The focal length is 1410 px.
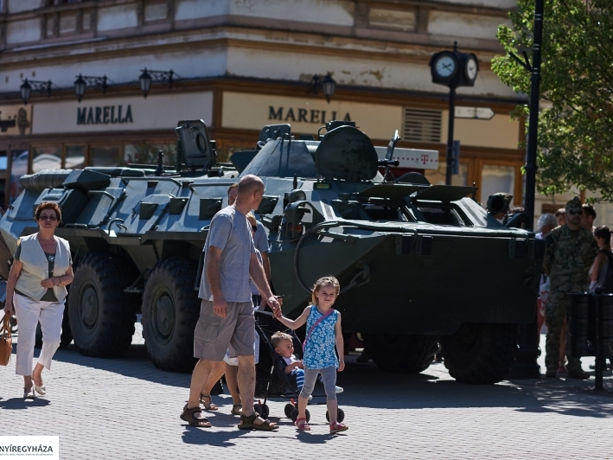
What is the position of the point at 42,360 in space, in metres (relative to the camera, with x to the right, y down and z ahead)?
(-2.18, 1.08, 11.64)

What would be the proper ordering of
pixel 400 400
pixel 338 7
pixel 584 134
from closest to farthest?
pixel 400 400, pixel 584 134, pixel 338 7

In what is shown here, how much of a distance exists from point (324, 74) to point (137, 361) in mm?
14544

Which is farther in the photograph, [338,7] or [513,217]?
[338,7]

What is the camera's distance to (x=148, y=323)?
1412 centimetres

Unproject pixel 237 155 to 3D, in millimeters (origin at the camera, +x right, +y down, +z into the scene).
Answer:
(-762, -824, 15491)

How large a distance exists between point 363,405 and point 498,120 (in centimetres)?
1957

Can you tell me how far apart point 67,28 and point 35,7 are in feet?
6.42

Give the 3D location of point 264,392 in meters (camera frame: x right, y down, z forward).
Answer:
(-0.33, 1.30, 11.25)

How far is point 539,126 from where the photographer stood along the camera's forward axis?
1748 centimetres

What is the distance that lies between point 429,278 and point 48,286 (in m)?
3.46

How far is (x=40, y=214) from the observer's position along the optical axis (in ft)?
38.9

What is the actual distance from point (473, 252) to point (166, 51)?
56.0 feet

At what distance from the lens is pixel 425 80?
2989 centimetres

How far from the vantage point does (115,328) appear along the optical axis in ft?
49.4

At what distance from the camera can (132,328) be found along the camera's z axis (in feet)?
49.9

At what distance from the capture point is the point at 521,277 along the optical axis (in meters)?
13.3

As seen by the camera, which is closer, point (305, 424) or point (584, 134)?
point (305, 424)

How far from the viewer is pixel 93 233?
15684 millimetres

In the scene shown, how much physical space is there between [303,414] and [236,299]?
38.6 inches

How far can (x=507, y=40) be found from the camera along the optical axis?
17.3 meters

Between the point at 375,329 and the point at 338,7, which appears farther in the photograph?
the point at 338,7

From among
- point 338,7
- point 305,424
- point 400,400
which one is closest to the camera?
point 305,424
